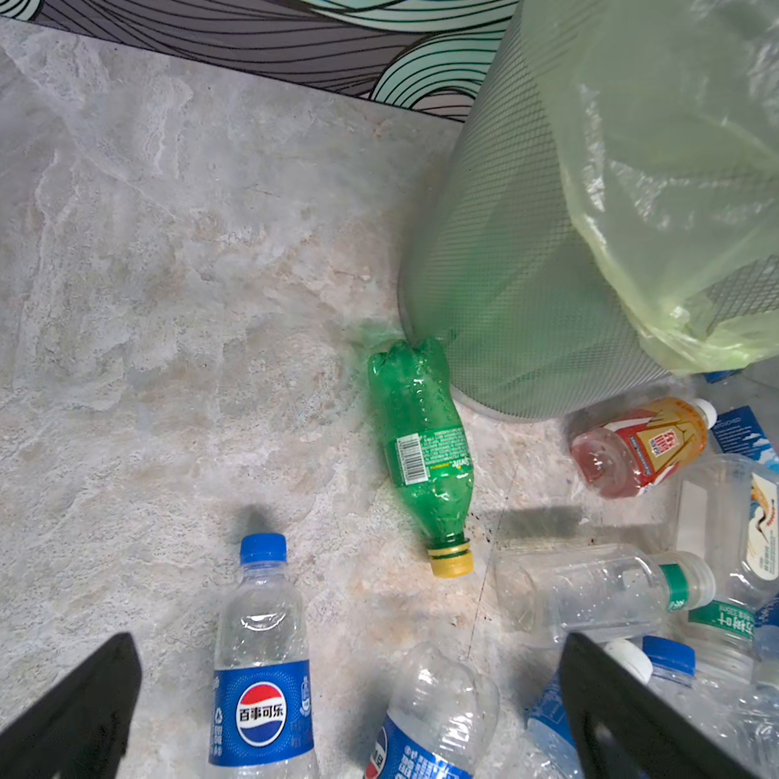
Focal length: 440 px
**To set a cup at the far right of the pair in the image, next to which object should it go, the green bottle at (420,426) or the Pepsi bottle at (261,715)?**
the green bottle

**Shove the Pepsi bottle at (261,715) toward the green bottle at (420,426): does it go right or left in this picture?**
right

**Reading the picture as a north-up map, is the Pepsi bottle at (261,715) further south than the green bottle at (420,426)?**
yes

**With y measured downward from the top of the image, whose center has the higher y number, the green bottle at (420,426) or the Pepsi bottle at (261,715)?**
the Pepsi bottle

